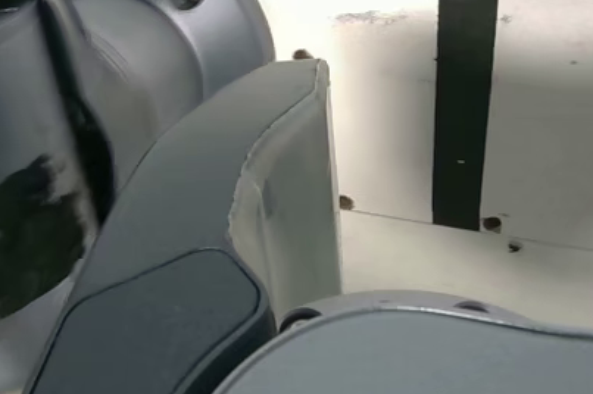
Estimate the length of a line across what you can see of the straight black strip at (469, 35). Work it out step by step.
True span ≈ 2.0 cm
Edge pixels: (437, 35), (494, 36)
Apparent span = √((494 - 437)² + (36 - 35)²) = 57 px
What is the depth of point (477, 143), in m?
0.22
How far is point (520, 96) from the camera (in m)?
0.21
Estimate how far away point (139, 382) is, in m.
0.06
